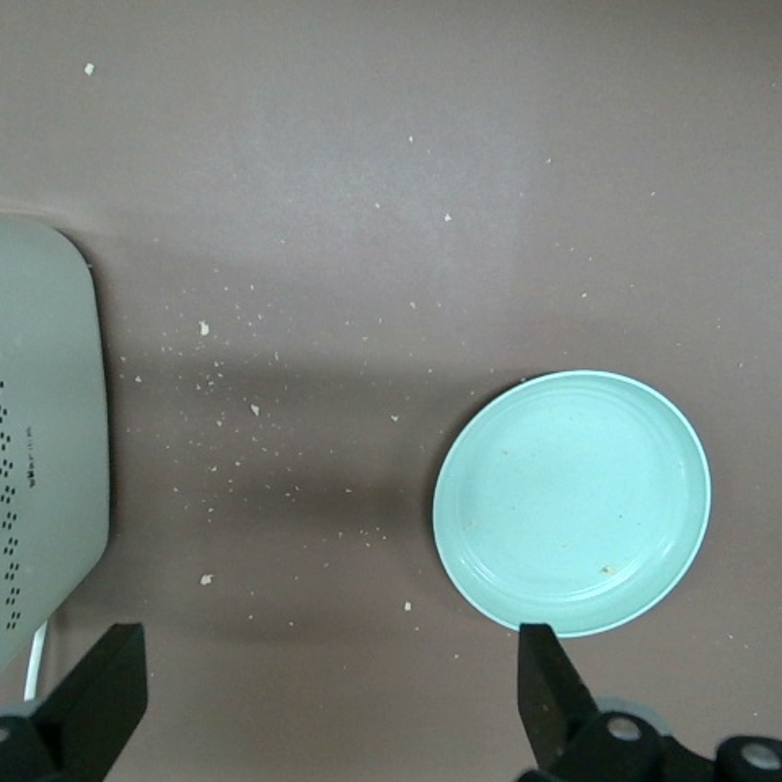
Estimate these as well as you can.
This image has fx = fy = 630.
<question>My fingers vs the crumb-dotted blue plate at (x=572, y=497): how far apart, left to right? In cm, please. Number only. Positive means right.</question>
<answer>15.6</answer>
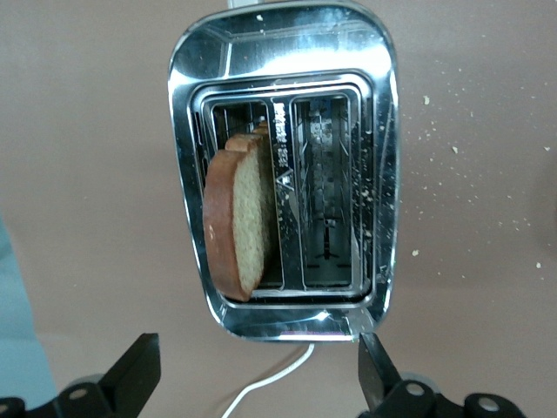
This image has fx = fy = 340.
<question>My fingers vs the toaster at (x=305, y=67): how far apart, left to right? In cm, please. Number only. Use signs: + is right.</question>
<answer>2.5</answer>
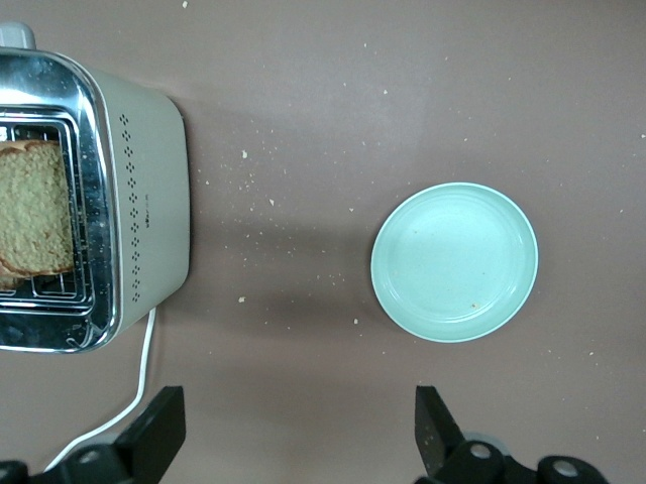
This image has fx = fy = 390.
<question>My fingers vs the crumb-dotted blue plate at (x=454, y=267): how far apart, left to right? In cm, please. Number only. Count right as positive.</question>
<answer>17.1</answer>
